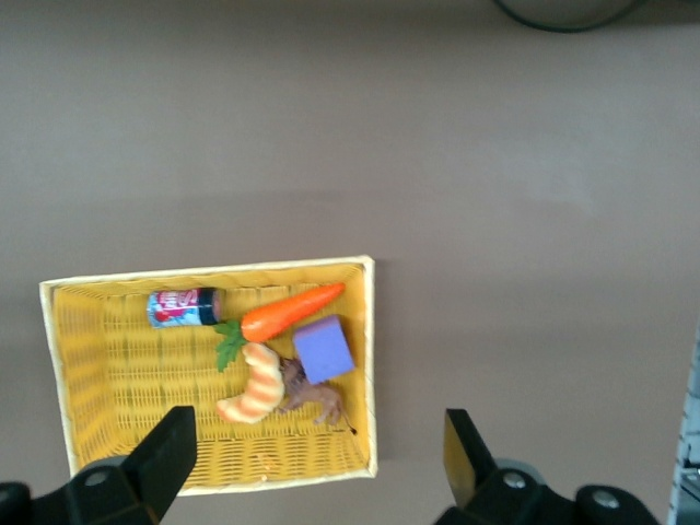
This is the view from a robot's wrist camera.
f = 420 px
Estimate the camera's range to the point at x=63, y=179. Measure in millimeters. 534 mm
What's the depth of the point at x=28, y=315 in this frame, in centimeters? 55.3 cm
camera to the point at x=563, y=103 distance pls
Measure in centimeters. 56.8 cm
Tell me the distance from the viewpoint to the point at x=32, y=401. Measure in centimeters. 56.8 cm
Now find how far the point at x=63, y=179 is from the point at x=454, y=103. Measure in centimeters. 51.3 cm
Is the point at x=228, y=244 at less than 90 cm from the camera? yes
